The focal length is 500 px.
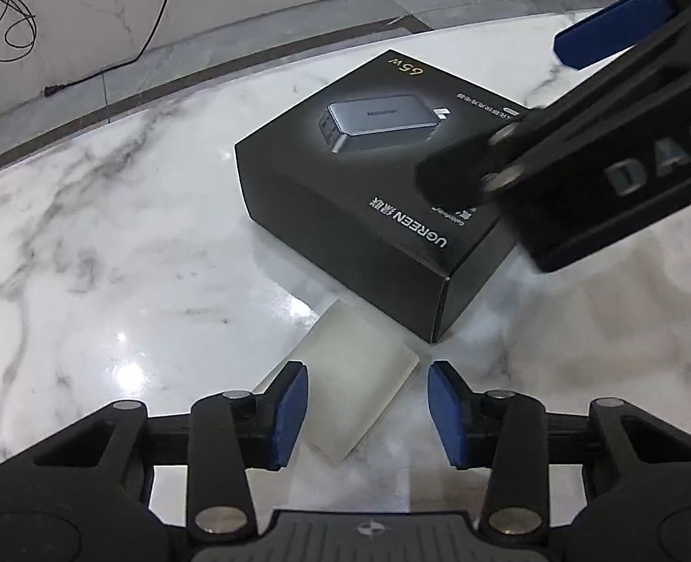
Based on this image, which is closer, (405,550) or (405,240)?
(405,550)

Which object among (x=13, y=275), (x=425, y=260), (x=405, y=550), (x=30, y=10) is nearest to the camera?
(x=405, y=550)

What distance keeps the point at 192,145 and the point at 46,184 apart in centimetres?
8.3

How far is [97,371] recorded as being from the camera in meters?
0.165

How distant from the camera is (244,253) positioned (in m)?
0.195

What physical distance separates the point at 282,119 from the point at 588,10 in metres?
1.349

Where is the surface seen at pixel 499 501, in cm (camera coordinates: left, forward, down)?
(-2.2, 6.5, 3.2)

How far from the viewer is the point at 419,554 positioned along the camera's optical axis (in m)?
0.055

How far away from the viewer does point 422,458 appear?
0.149 meters

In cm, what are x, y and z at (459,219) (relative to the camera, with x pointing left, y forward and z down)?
(-3.6, 15.6, -1.9)

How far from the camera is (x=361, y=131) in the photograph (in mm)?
178

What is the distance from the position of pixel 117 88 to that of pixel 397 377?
1056 millimetres

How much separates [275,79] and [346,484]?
22.0cm

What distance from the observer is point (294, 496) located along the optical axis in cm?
14.4

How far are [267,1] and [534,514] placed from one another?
1252 mm

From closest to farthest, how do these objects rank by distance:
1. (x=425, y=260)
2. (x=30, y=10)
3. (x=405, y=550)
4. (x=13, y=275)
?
(x=405, y=550), (x=425, y=260), (x=13, y=275), (x=30, y=10)

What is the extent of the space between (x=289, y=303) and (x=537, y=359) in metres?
0.092

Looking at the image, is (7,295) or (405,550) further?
(7,295)

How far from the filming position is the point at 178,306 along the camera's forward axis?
0.181m

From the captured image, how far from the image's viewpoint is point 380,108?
18.5cm

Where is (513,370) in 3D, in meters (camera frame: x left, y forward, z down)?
(-0.058, 0.166, 0.031)

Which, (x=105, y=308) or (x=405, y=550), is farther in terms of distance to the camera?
(x=105, y=308)

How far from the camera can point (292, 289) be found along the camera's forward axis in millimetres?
185
